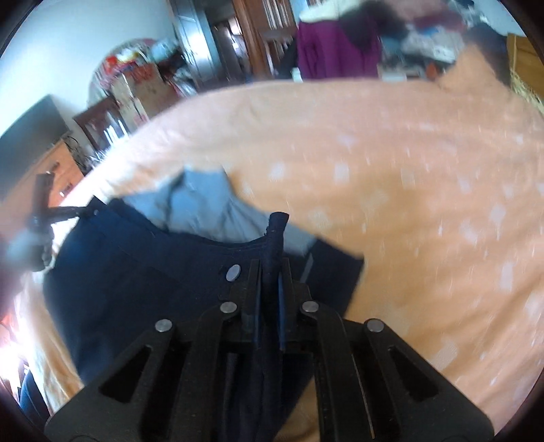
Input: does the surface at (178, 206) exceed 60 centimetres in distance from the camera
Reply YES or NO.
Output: NO
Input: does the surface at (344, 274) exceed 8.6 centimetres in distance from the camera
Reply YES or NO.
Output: YES
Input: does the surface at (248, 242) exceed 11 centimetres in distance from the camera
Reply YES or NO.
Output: YES
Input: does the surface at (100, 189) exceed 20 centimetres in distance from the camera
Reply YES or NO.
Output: YES
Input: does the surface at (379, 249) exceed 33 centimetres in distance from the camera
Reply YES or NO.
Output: NO
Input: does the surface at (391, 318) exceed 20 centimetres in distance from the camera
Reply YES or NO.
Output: NO
